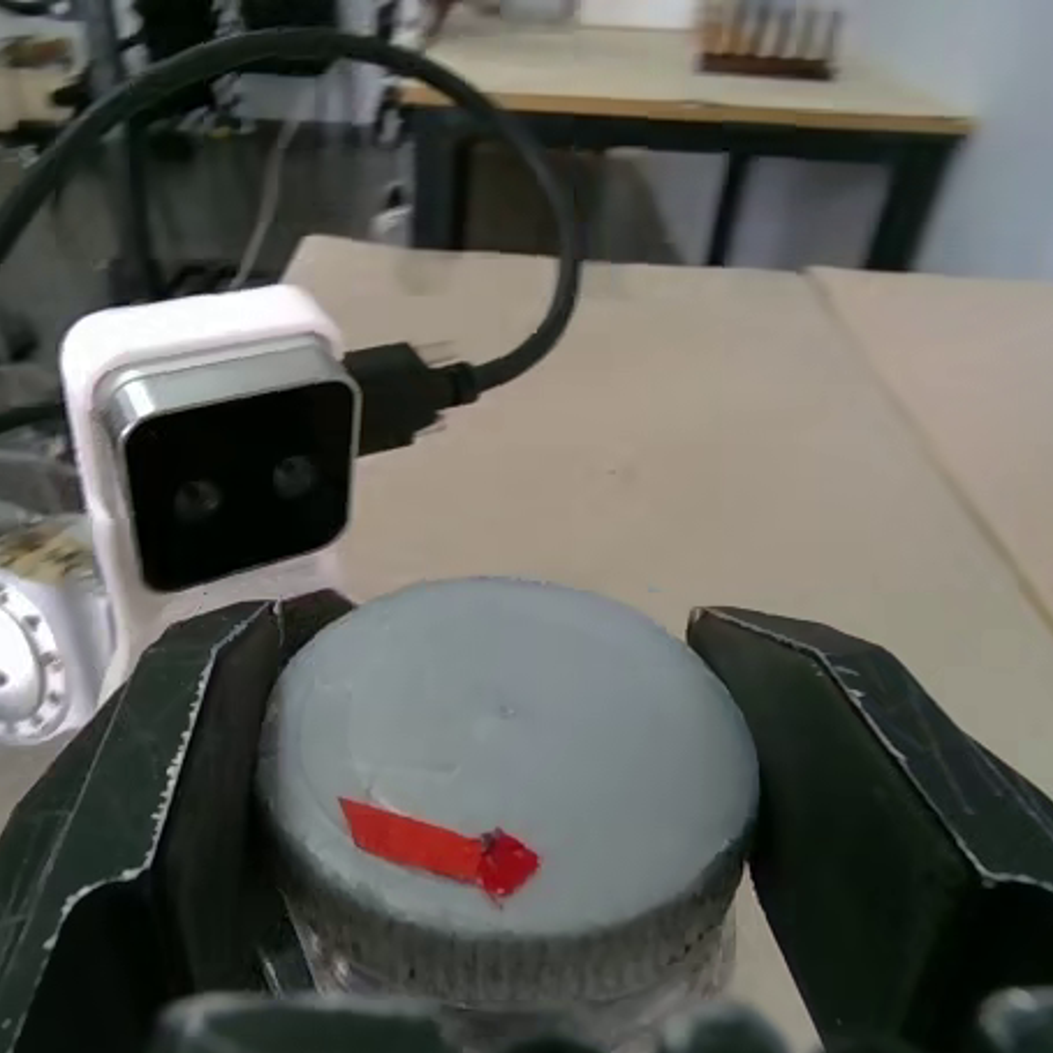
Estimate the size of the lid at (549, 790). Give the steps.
Actual size ≈ 4.2 cm
Edge pixels: (260, 790), (755, 790)
Apparent size = 755 - 260 = 495 px
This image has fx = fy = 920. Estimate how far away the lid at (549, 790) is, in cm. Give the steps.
Distance from the camera = focal length × actual size / apparent size = 920 × 4.2 / 495 = 7.8 cm
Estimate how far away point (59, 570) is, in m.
0.241
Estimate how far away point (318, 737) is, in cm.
8.0
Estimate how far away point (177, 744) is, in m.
0.067
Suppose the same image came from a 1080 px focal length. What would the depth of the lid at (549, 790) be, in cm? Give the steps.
Distance from the camera = focal length × actual size / apparent size = 1080 × 4.2 / 495 = 9.2 cm
